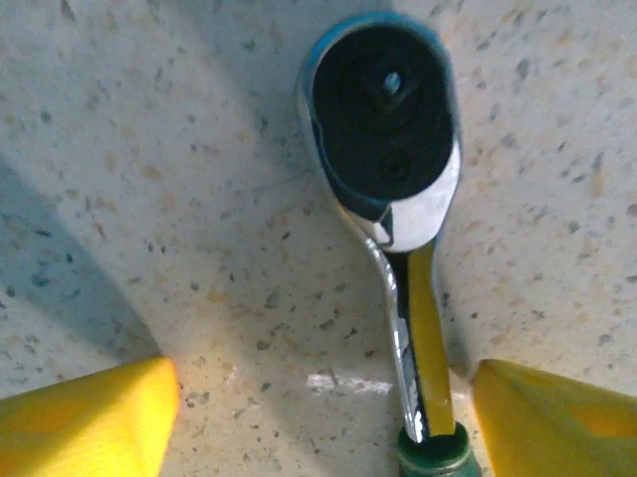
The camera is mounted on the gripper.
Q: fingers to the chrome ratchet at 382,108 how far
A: Something like 6.4 centimetres.
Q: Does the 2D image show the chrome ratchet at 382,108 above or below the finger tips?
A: In the 2D image, the chrome ratchet at 382,108 is above the finger tips.
